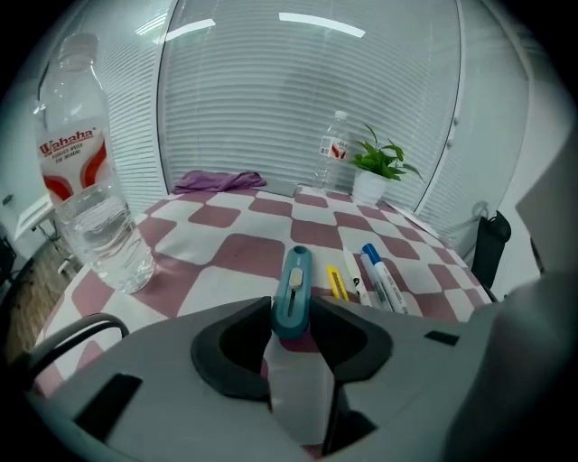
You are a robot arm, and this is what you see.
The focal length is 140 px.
Q: Order the spot at pixel column 336, row 132 and the spot at pixel column 316, row 237 by distance to the camera: which is closest? Tell me briefly.
A: Looks like the spot at pixel column 316, row 237.
Q: How far does the spot at pixel column 265, row 229 lie from the point of view of this shot? Tell me briefly.
A: 21.2 centimetres or so.
Q: Tell which is farther away: the spot at pixel column 362, row 213 or the spot at pixel column 286, row 211. Answer in a sentence.
A: The farther one is the spot at pixel column 362, row 213.
